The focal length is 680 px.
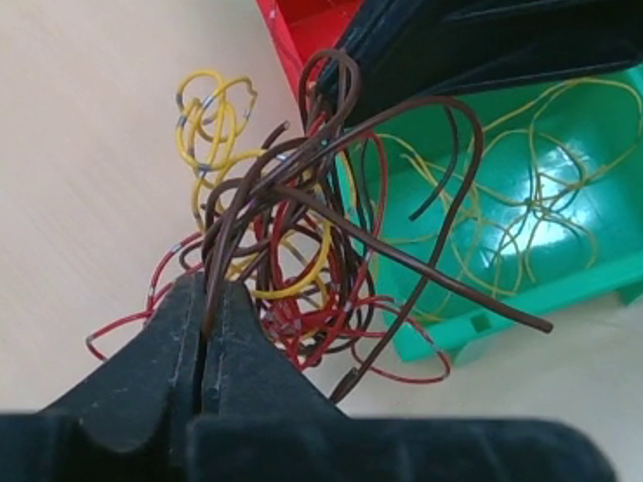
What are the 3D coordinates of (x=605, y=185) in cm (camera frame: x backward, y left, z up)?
(-37.7, -14.9, 3.0)

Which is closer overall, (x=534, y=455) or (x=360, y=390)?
(x=534, y=455)

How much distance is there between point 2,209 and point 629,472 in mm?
369

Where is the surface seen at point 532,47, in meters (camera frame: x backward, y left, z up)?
(-0.178, -0.053, 0.049)

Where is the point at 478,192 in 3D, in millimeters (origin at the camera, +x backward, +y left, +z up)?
(-382, -84, 27)

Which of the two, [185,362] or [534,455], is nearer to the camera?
[534,455]

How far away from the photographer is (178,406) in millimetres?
80

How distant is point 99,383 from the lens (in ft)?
0.284

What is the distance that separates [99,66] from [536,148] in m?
0.274

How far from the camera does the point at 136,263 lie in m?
0.385

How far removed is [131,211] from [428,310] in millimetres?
180

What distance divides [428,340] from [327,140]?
0.455 ft

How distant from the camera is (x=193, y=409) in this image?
0.081 meters

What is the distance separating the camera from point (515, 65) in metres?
0.178

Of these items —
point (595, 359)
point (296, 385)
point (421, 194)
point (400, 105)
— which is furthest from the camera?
point (421, 194)

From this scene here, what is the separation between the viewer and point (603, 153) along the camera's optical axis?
1.251ft

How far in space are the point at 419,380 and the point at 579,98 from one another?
174 mm

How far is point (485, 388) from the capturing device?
0.350 metres

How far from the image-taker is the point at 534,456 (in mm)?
35

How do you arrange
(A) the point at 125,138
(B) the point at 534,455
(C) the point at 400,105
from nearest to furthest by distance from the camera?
(B) the point at 534,455 < (C) the point at 400,105 < (A) the point at 125,138

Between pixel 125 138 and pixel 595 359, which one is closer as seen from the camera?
pixel 595 359

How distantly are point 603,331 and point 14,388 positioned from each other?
0.313 meters

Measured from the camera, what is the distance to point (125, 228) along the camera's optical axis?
1.291 feet
